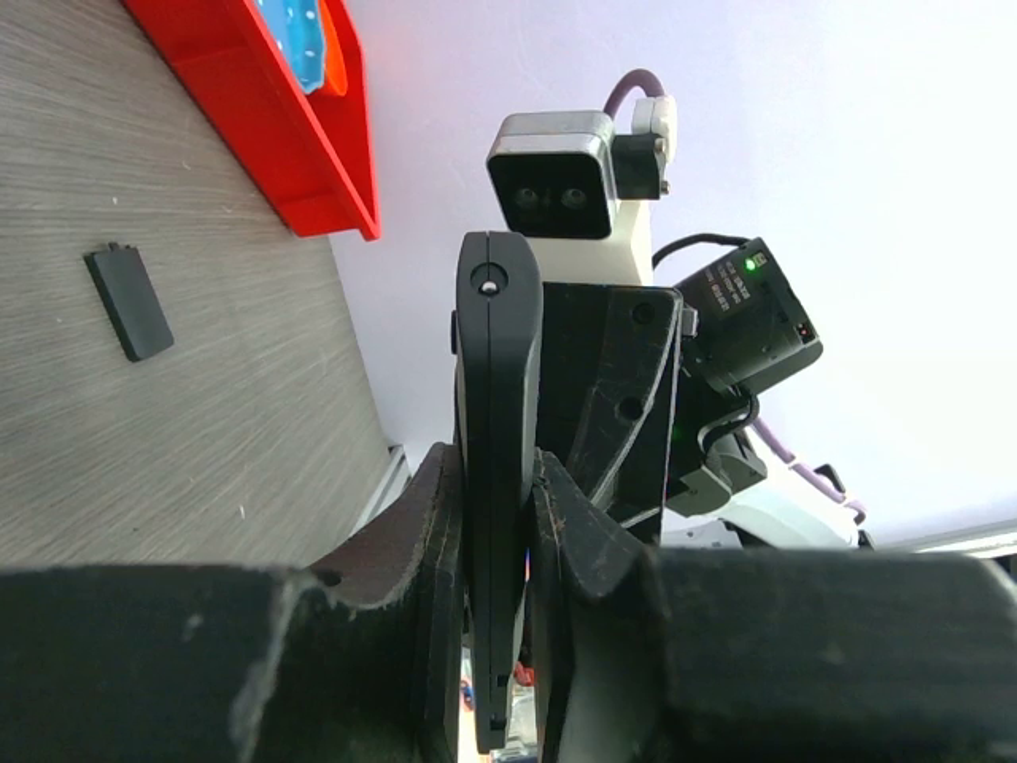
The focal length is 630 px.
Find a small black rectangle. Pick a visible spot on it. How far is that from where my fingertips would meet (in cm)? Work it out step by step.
Where the fingertips would meet: pixel (496, 461), depth ≈ 14.9 cm
Small black rectangle: pixel (118, 271), depth ≈ 31.4 cm
Forward = object depth − fingertip depth = 31.4 − 14.9 = 16.5 cm
Right of the fingertips ≈ -19.6 cm
Down from the fingertips ≈ -7.6 cm
Distance = √(forward² + right² + down²) = √(16.5² + (-19.6)² + (-7.6)²) = 26.7 cm
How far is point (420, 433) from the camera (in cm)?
80.1
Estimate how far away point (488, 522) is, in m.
0.110
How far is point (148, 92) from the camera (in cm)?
38.6
